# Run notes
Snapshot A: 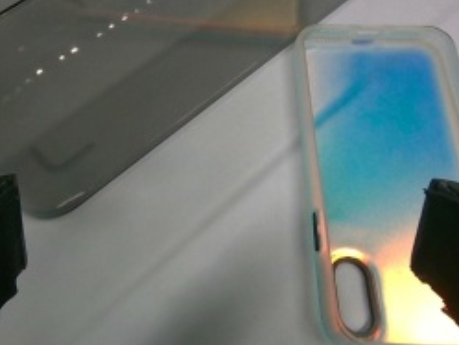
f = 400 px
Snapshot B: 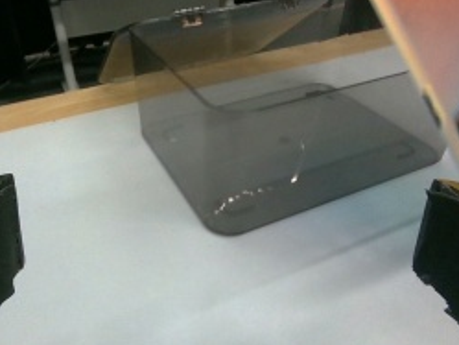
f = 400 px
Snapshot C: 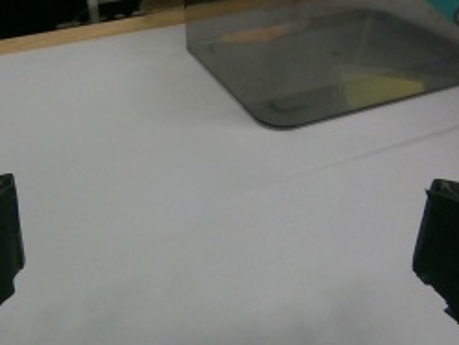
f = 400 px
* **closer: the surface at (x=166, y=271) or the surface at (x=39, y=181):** The surface at (x=166, y=271)
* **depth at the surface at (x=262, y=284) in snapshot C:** 18.3 cm
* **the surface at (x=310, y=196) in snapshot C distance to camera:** 22.7 cm
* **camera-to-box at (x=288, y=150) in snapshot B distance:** 25.3 cm
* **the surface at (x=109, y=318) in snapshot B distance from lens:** 22.3 cm
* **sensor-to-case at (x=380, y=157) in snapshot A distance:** 18.3 cm
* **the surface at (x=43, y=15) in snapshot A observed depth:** 8.5 cm
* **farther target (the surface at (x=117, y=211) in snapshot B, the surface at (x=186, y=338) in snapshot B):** The surface at (x=117, y=211) in snapshot B
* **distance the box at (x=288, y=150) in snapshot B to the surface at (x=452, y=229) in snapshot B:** 17.1 cm
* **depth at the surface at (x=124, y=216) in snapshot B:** 28.7 cm
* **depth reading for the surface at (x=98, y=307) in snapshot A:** 14.5 cm
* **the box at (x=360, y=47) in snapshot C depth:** 25.6 cm
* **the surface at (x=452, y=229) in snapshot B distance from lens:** 8.4 cm
